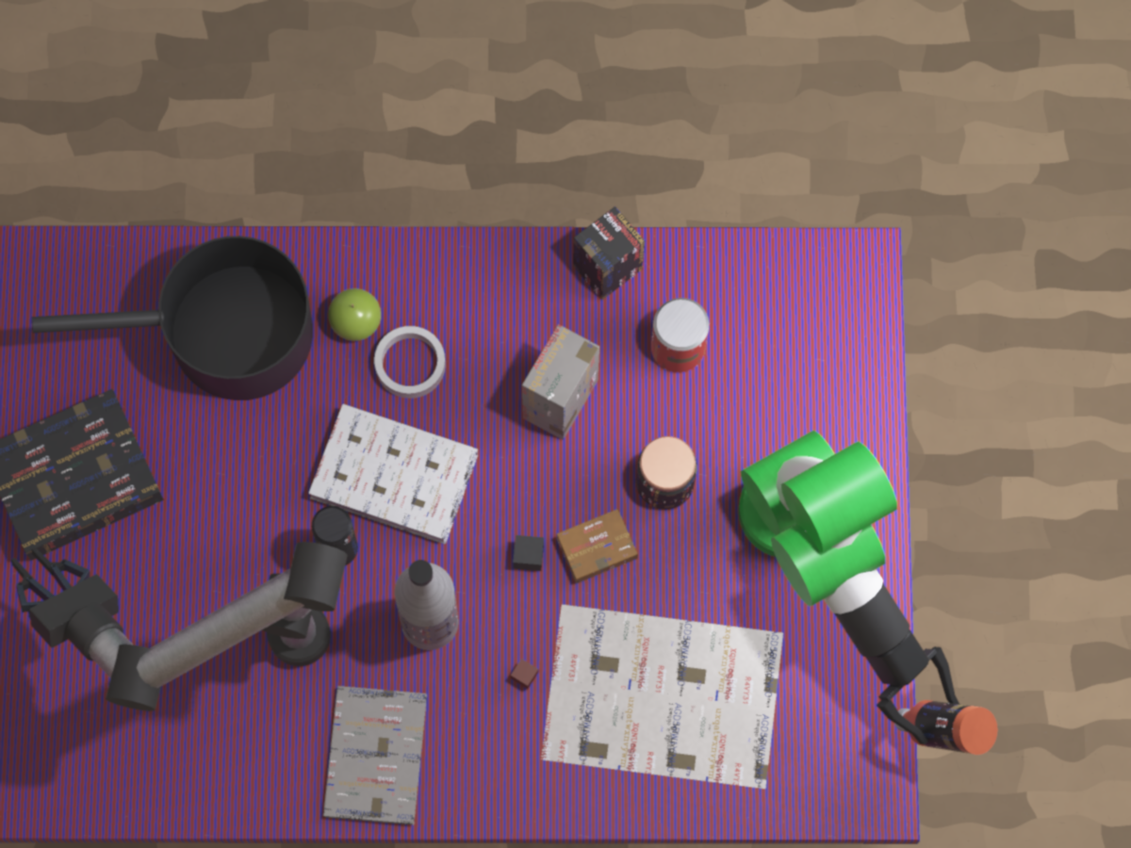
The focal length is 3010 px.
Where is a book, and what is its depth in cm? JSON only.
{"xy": [375, 755], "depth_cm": 394.4}
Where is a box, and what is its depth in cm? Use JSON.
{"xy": [560, 382], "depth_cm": 393.0}
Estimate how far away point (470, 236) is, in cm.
415.3
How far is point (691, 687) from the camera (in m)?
3.98
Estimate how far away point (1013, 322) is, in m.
4.96
